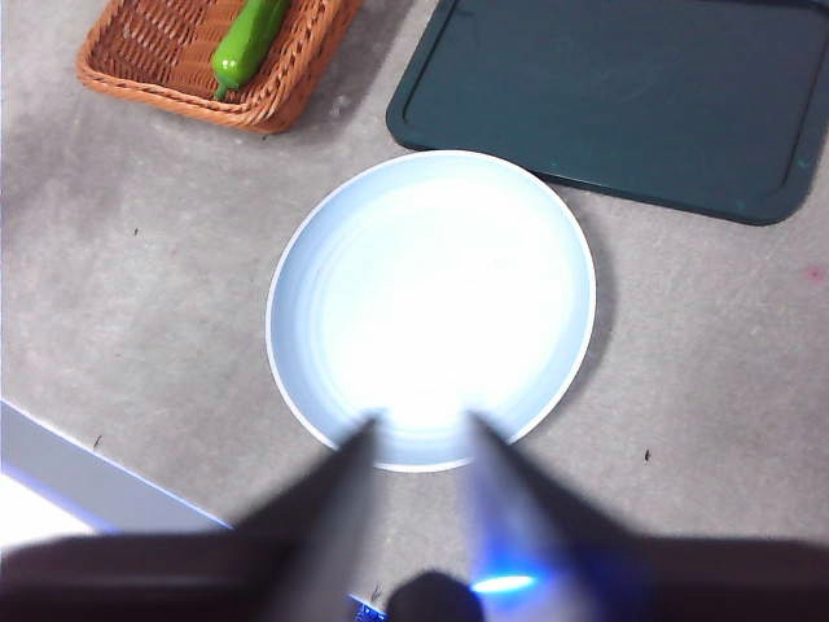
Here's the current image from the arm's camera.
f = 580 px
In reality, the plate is one hundred ninety-seven millimetres wide.
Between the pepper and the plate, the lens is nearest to the plate.
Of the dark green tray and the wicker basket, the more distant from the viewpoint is the wicker basket.
